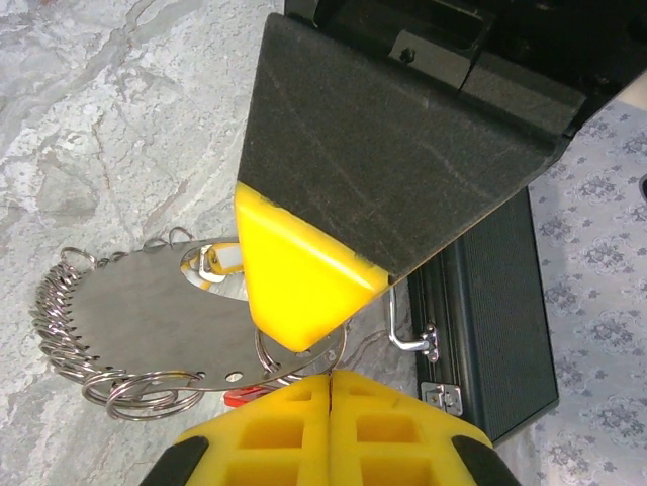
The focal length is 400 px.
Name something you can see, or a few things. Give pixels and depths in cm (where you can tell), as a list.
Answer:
- keyring (142, 314)
- metal latch (431, 343): 37.1 cm

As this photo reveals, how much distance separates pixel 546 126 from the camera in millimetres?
67

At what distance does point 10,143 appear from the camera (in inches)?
7.89

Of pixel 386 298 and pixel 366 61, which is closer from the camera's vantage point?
pixel 366 61

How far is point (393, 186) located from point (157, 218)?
8.37 inches

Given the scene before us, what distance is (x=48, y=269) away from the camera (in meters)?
0.203

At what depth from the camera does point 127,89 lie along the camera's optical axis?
0.245 metres

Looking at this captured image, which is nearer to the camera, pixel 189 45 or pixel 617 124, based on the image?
pixel 189 45

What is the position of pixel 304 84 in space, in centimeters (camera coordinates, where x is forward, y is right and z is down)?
(7.3, -0.4, -2.9)

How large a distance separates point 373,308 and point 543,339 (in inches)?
9.54

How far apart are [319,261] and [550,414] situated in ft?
2.156

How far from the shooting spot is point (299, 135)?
7.3 centimetres

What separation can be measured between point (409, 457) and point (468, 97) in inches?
2.34

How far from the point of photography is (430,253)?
67 millimetres

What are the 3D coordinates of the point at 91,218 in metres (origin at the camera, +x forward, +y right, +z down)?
(0.220, -0.131, -0.014)

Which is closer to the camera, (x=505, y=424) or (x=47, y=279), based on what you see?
(x=47, y=279)

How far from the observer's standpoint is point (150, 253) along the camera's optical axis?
0.235 m

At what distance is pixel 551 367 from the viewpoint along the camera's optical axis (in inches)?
18.52
